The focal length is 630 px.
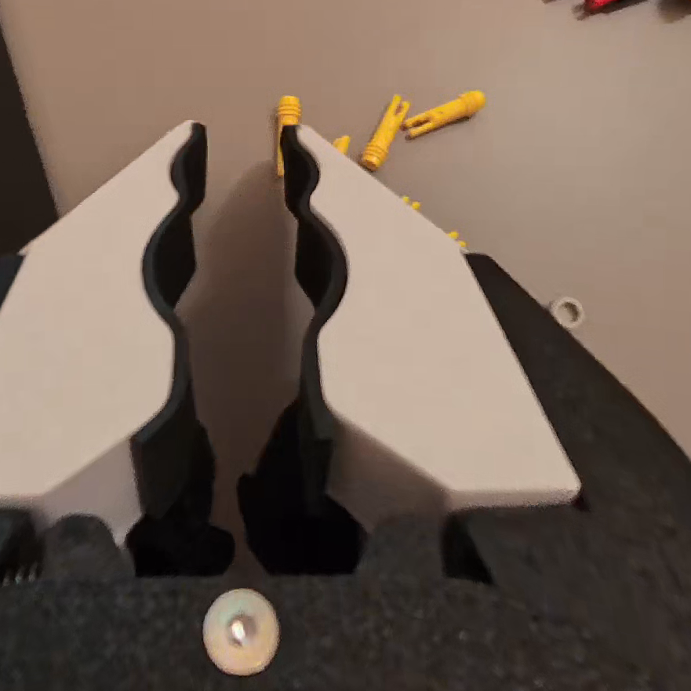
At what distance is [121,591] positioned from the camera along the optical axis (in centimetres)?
5.6

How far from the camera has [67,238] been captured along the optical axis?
0.300ft

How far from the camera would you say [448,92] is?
162 millimetres

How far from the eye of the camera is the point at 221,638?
5.7 cm

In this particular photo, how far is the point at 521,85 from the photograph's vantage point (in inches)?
6.50

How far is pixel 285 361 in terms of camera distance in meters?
0.158

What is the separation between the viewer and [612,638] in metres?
0.064

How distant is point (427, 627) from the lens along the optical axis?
5.8cm
